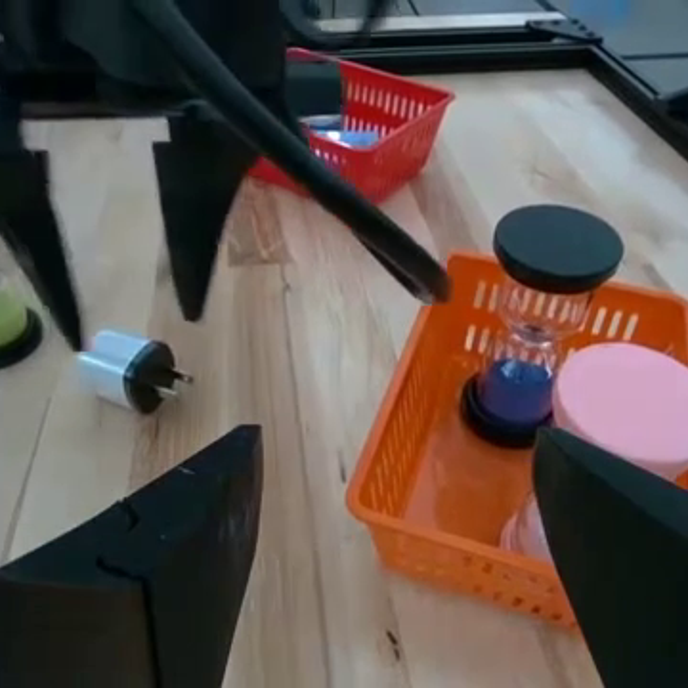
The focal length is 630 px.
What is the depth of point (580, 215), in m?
0.239
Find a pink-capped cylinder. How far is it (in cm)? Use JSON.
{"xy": [631, 409], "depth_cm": 17.2}
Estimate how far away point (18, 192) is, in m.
0.190
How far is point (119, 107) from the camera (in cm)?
20.7
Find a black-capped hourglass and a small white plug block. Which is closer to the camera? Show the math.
Black-capped hourglass: pixel (532, 316), depth ≈ 23.7 cm
Small white plug block: pixel (127, 369), depth ≈ 28.1 cm
Depths: 23.7 < 28.1
Answer: black-capped hourglass
